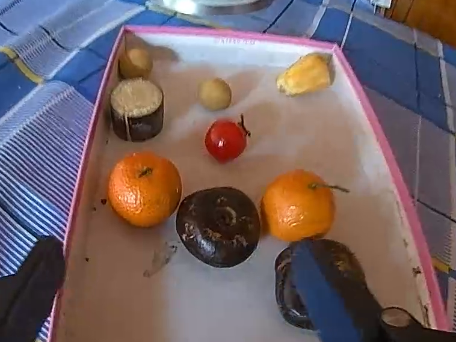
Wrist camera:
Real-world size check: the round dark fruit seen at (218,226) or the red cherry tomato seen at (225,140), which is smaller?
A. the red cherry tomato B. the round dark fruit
A
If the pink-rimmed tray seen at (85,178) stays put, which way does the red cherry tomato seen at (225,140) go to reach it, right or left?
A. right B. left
B
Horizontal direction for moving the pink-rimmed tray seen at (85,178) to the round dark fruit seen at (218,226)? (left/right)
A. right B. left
A
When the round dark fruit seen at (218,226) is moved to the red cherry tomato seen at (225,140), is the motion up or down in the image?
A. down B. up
B
